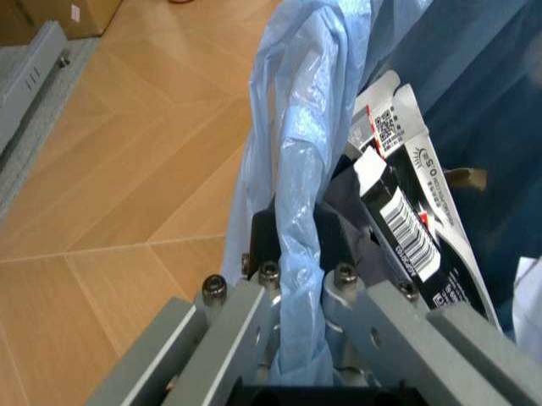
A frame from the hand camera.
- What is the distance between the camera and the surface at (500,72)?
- 0.178 m.
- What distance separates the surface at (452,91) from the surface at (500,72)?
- 0.027 m.
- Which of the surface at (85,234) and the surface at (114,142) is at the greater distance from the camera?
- The surface at (114,142).
